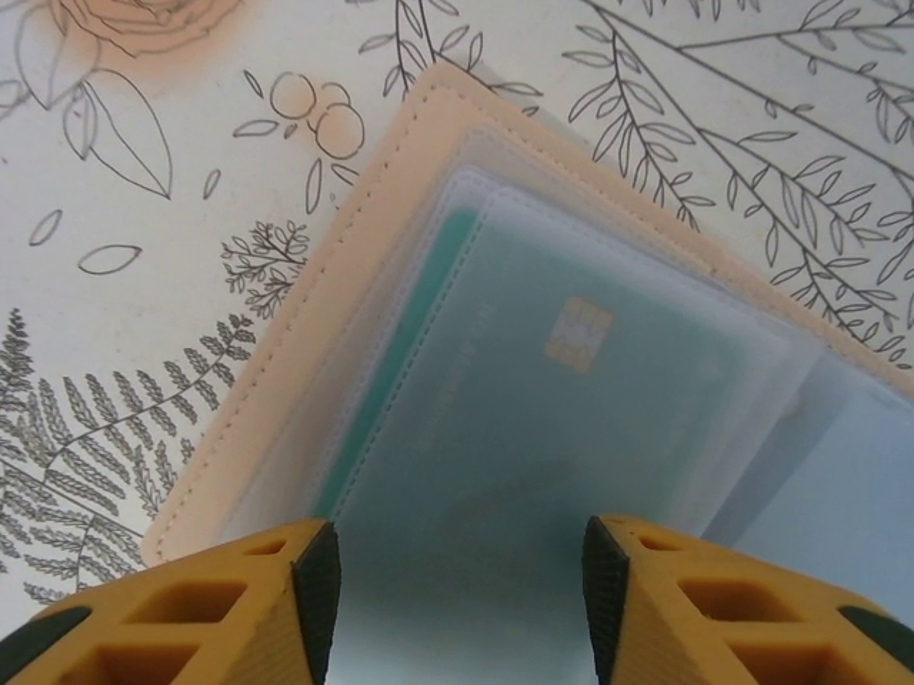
(1) Sorting the image centre and the teal credit card located at (600,415) by x ascending, which comes first, the object or the centre?
Solution: the centre
(2) Would shoving the teal credit card located at (600,415) rightward bring it closer to the middle of the picture?
Solution: no
